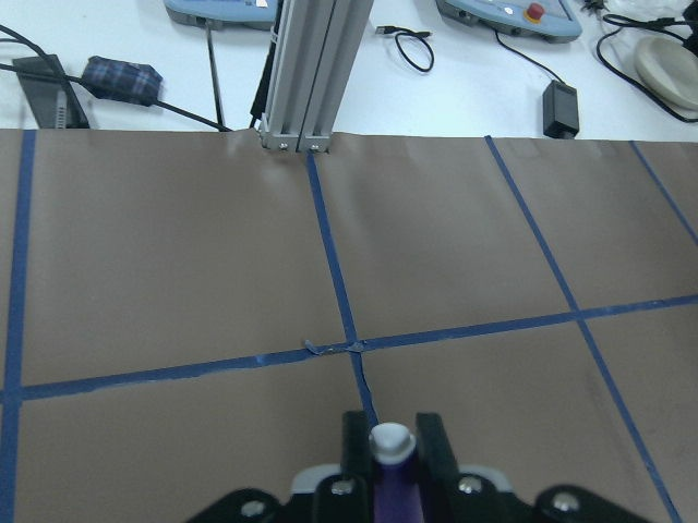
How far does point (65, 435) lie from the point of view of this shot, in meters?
roughly 0.335 meters
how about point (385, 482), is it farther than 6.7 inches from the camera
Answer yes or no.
no
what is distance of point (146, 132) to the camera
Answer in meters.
roughly 0.481 meters
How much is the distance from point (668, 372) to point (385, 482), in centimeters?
roughly 50.3 centimeters
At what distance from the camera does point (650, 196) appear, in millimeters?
roughly 650 millimeters
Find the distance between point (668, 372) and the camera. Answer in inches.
roughly 19.9 inches
